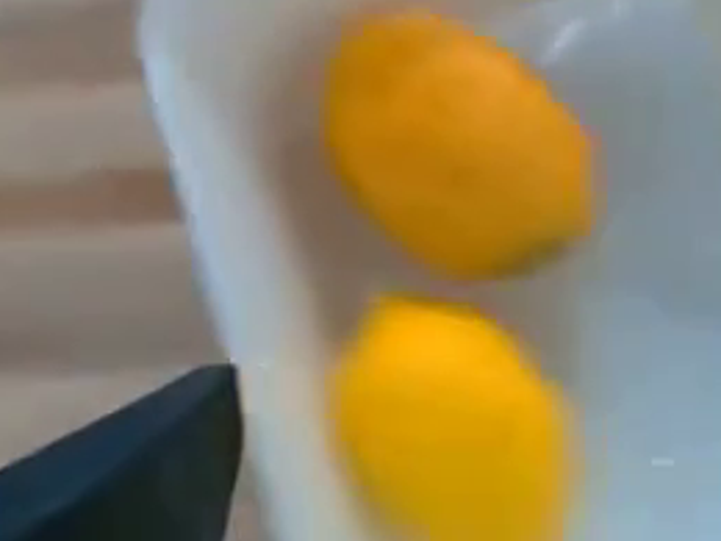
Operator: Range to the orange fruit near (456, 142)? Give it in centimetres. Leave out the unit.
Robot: 20.7
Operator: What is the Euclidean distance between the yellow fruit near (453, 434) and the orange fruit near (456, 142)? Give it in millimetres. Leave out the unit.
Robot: 65
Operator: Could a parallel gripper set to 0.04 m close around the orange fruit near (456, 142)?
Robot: nope
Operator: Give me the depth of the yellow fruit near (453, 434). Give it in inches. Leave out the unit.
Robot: 7.8
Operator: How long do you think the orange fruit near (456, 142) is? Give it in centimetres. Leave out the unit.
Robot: 7.6
